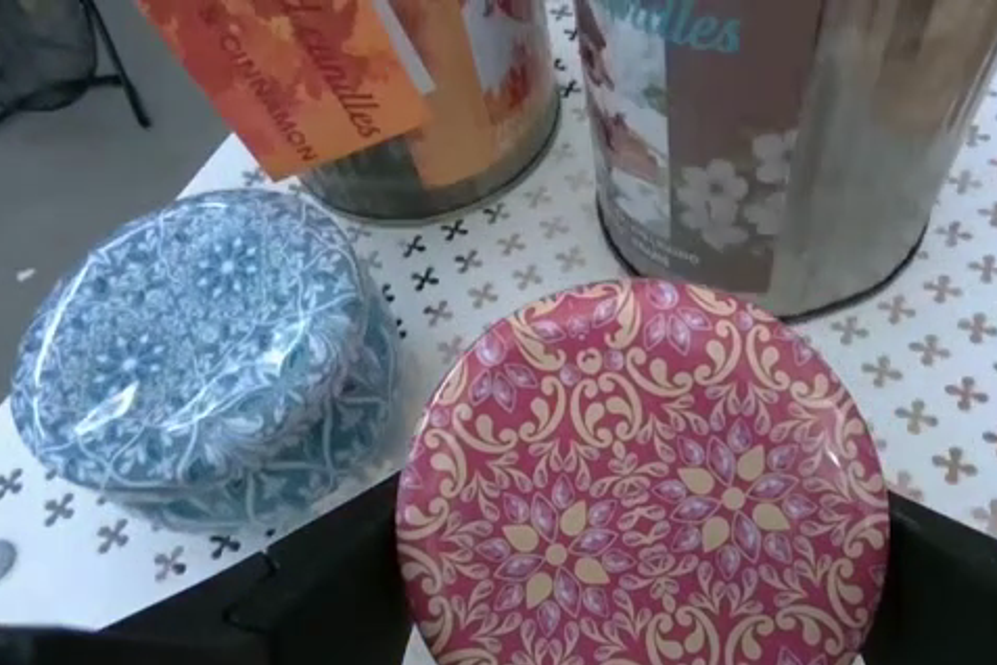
- how far to the pink patterned tin near (646, 498) from gripper tips in each direction
(Unit: mm) Number only. Positive means right and up and forward.
= [+0, +14, -23]
- sideways move needed to align with the blue patterned tin near (201, 360) (mm)? Number only. Use signs: + is right.
= -68
- Along the gripper frame's vertical axis, how far is the blue patterned tin near (201, 360) from where the gripper points (mm)? Number only. Count up as positive.
= +22
- How far to go forward till I'm level with the blue patterned tin near (201, 360) (mm)? Number only.
= 7
